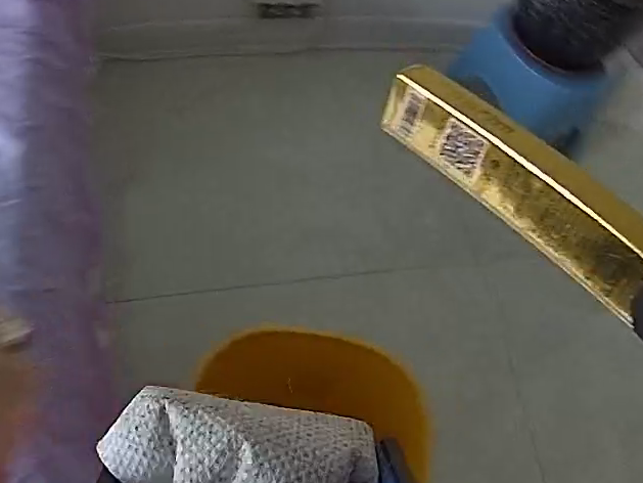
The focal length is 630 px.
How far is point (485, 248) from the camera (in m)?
1.05
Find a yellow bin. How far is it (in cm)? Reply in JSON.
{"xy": [268, 364], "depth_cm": 58.5}
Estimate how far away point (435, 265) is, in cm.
102.7
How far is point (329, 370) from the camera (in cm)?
58.9
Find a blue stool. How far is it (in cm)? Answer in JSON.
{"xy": [552, 101], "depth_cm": 97.7}
